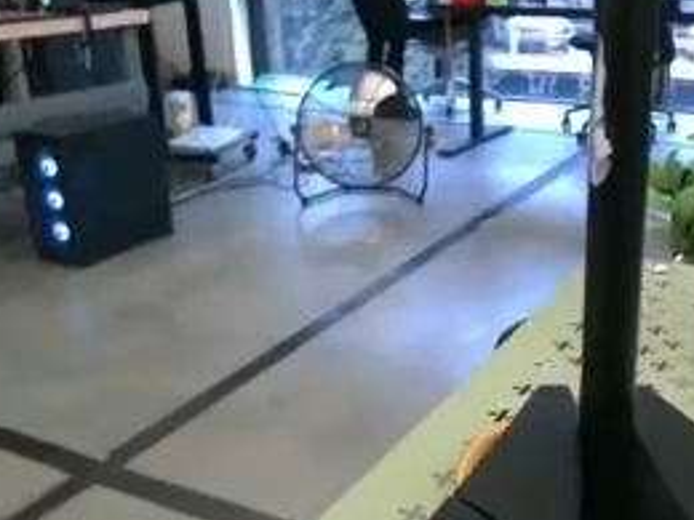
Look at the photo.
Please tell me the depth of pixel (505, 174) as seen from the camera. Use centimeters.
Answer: 437.2
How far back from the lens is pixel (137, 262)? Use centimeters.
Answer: 358.3
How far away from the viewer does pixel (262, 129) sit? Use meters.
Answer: 5.122
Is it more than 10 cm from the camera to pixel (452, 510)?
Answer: No.
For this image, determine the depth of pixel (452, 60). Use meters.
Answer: 4.921
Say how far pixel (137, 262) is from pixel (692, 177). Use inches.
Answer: 125.4
